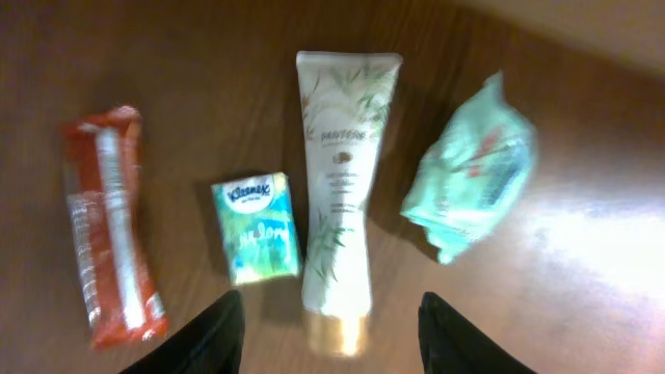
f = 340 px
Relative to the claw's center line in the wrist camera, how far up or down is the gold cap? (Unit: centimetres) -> Just 9.8 centimeters down.
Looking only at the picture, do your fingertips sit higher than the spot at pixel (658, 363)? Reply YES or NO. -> YES.
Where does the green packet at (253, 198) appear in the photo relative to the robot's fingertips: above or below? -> In the photo, the green packet at (253, 198) is above the robot's fingertips.
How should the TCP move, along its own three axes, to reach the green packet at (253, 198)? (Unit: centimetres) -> The gripper should go 5.1 centimeters to the left, 2.9 centimeters down and 12.5 centimeters forward.
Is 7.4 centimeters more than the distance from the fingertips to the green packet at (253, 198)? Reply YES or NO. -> NO
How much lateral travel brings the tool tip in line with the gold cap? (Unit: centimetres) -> 0.4 centimeters to the right, approximately.
